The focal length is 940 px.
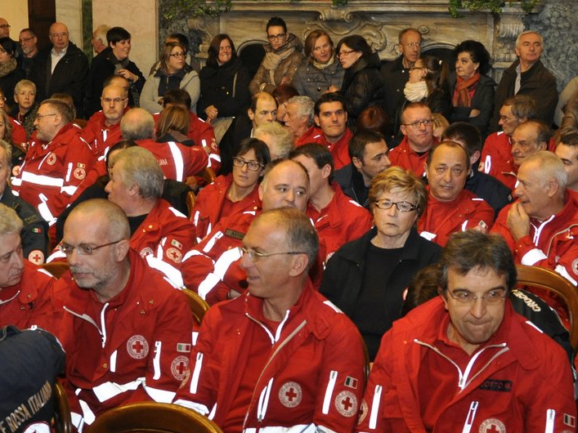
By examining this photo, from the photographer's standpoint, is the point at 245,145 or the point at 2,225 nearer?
the point at 2,225

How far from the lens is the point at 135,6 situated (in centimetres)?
1150

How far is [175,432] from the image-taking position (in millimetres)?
2377

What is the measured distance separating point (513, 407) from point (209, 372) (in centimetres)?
97

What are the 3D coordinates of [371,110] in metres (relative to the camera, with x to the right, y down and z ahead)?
(0.54, -0.70, 6.37)

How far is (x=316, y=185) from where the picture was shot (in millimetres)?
4948

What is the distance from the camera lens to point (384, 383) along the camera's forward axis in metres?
2.86

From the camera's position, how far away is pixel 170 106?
6871mm

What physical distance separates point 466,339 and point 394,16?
7853mm

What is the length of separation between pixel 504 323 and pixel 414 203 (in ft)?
3.77

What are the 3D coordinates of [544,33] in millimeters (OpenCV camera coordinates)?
(2527, -1808, 9692)

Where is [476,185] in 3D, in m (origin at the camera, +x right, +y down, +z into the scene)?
(1.05, -0.17, 5.40)

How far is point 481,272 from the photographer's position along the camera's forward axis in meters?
2.73

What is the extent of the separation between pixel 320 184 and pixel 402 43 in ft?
14.9

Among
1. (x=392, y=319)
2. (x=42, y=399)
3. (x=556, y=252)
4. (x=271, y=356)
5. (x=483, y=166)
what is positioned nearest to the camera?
(x=42, y=399)

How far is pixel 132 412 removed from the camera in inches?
95.3

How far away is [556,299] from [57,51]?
25.8 feet

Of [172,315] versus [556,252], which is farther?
[556,252]

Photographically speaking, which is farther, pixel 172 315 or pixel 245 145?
pixel 245 145

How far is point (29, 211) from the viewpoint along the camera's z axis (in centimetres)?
494

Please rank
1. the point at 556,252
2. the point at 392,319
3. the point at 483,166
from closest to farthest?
1. the point at 392,319
2. the point at 556,252
3. the point at 483,166

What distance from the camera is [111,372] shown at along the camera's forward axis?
3.31m

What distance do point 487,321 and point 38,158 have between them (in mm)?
4890
